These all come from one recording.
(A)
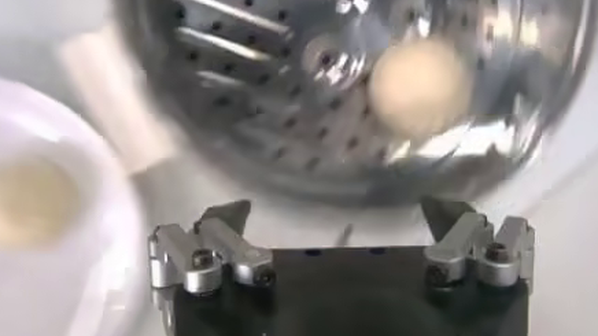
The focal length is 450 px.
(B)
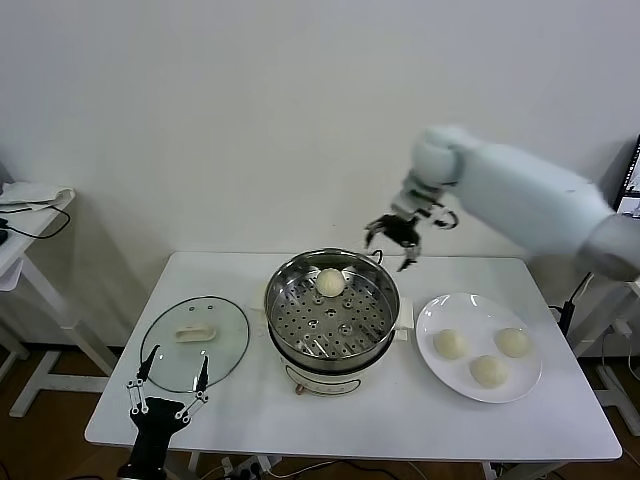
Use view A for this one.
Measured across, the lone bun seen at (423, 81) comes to 7.2 cm.
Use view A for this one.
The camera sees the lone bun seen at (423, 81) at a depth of 31.0 cm.
